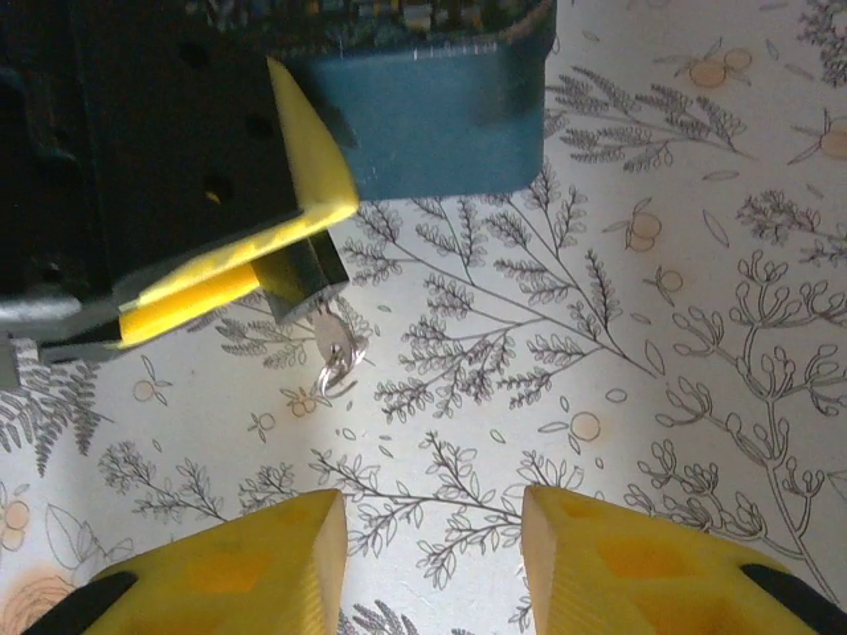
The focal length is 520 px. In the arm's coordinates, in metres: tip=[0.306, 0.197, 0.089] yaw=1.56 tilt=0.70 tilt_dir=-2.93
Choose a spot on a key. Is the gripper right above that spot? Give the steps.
Key: at (332, 353)
Where the gripper would land: (475, 483)
Gap right in the image: about -0.048 m
Gap up in the image: about 0.044 m
Image right, in the arm's axes = (cos(yaw), sin(yaw)) = (cos(1.56), sin(1.56)) = (0.011, 1.000)
Image up, in the arm's axes = (-sin(yaw), cos(yaw)) = (-1.000, 0.011)
Move = gap right * image right + gap up * image up = -0.048 * (0.011, 1.000) + 0.044 * (-1.000, 0.011) = (-0.045, -0.048) m
Target = tip + move = (0.306, 0.197) + (-0.045, -0.048) = (0.261, 0.149) m
Distance to move = sqrt((-0.045)^2 + (-0.048)^2) = 0.066 m
Lined up (within 0.02 m)? 0.066 >= 0.02, so no
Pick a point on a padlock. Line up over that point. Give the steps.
Padlock: at (315, 275)
Where the gripper would land: (475, 483)
Gap right in the image: about -0.034 m
Gap up in the image: about 0.055 m
Image right, in the arm's axes = (cos(yaw), sin(yaw)) = (cos(1.56), sin(1.56)) = (0.011, 1.000)
Image up, in the arm's axes = (-sin(yaw), cos(yaw)) = (-1.000, 0.011)
Move = gap right * image right + gap up * image up = -0.034 * (0.011, 1.000) + 0.055 * (-1.000, 0.011) = (-0.055, -0.033) m
Target = tip + move = (0.306, 0.197) + (-0.055, -0.033) = (0.251, 0.164) m
Distance to move = sqrt((-0.055)^2 + (-0.033)^2) = 0.064 m
Lined up before moving (within 0.02 m)? 0.064 >= 0.02, so no
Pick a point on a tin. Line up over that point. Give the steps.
Tin: at (424, 118)
Where the gripper would land: (475, 483)
Gap right in the image: about -0.004 m
Gap up in the image: about 0.093 m
Image right, in the arm's axes = (cos(yaw), sin(yaw)) = (cos(1.56), sin(1.56)) = (0.011, 1.000)
Image up, in the arm's axes = (-sin(yaw), cos(yaw)) = (-1.000, 0.011)
Move = gap right * image right + gap up * image up = -0.004 * (0.011, 1.000) + 0.093 * (-1.000, 0.011) = (-0.093, -0.003) m
Target = tip + move = (0.306, 0.197) + (-0.093, -0.003) = (0.213, 0.194) m
Distance to move = sqrt((-0.093)^2 + (-0.003)^2) = 0.093 m
Lined up before moving (within 0.02 m)? 0.093 >= 0.02, so no
